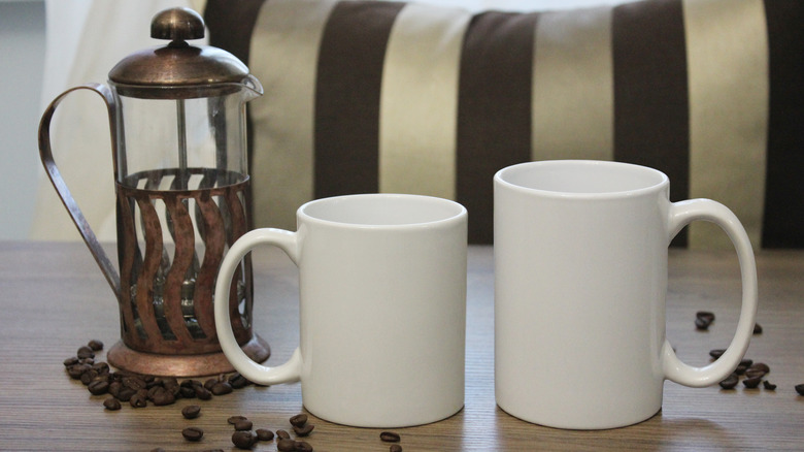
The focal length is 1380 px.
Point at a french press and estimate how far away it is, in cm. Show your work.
Location: (172, 197)
Edge pixels: (169, 11), (175, 374)
Size in pixels = sqrt((175 - 169)^2 + (374 - 11)^2) = 363 px
Physical size ≈ 20.6 cm
Depth = focal length * physical size / size in pixels = 1380 * 20.6 / 363 = 78.3 cm
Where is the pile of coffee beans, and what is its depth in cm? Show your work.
Location: (142, 383)
Edge pixels: (66, 370), (247, 385)
Size in pixels = sqrt((247 - 66)^2 + (385 - 370)^2) = 182 px
Physical size ≈ 9.9 cm
Depth = focal length * physical size / size in pixels = 1380 * 9.9 / 182 = 75.1 cm
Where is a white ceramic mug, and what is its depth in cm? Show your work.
Location: (595, 291)
Edge pixels: (593, 161), (595, 427)
Size in pixels = sqrt((595 - 593)^2 + (427 - 161)^2) = 266 px
Physical size ≈ 13.4 cm
Depth = focal length * physical size / size in pixels = 1380 * 13.4 / 266 = 69.5 cm
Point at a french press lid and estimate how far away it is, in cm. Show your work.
Location: (178, 63)
Edge pixels: (109, 71), (242, 62)
Size in pixels = sqrt((242 - 109)^2 + (71 - 62)^2) = 133 px
Physical size ≈ 7.3 cm
Depth = focal length * physical size / size in pixels = 1380 * 7.3 / 133 = 75.7 cm
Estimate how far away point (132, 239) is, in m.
0.785
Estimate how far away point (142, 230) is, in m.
0.791
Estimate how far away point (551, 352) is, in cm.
69.2
